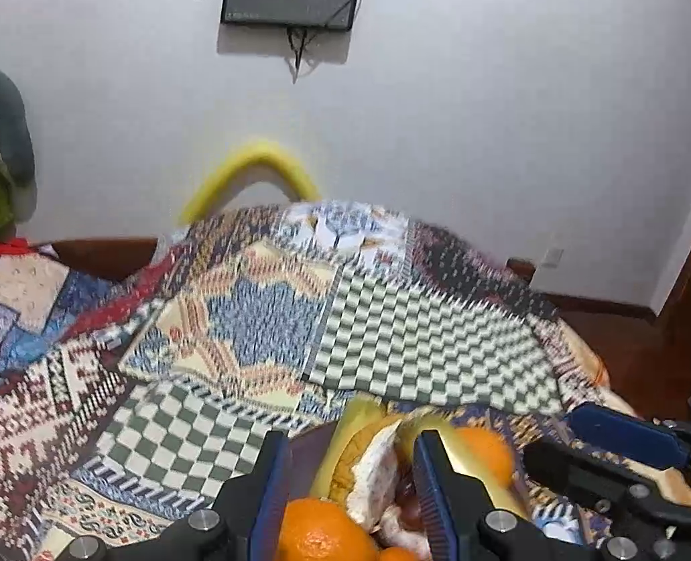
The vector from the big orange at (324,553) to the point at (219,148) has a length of 132.9 centimeters.
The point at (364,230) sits 59.0 centimeters from the camera.
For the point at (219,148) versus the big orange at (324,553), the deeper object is the point at (219,148).
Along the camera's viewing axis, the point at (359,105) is 127.4 centimeters out.
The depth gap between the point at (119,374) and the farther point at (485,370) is 8.6 centimeters.
